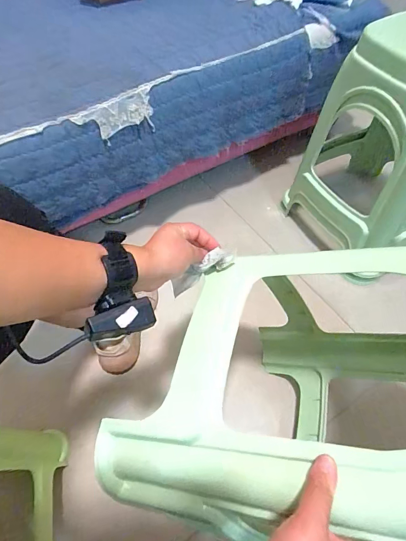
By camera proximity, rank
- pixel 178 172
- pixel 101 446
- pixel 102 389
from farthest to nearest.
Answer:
pixel 178 172 > pixel 102 389 > pixel 101 446

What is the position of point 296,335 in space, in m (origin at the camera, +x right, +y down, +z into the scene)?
(0.190, 0.132, 0.692)

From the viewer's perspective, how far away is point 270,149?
1202 mm

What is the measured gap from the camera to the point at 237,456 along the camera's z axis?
0.331m

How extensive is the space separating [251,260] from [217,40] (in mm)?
643

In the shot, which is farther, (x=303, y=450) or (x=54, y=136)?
(x=54, y=136)

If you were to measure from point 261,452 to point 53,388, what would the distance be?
1.825 ft

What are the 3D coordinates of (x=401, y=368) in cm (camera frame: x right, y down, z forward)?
(33.9, 16.7, 58.3)

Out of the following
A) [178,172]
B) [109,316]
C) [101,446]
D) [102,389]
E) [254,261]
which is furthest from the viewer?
[178,172]

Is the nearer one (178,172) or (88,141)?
(88,141)

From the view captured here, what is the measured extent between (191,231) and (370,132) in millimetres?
893

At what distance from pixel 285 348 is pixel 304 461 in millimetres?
433

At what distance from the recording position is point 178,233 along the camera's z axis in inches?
16.50

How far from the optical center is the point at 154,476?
0.382 meters

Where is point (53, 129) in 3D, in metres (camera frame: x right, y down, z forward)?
(-0.284, -0.266, 0.646)

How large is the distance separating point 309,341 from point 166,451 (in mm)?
399

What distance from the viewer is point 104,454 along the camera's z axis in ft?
1.330

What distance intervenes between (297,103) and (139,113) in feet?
1.641

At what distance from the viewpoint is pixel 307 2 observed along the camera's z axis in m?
1.013

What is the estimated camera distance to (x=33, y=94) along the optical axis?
2.207ft

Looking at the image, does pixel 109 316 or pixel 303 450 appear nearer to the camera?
pixel 303 450

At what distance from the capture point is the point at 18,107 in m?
0.657

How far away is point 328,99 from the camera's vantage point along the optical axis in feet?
2.637
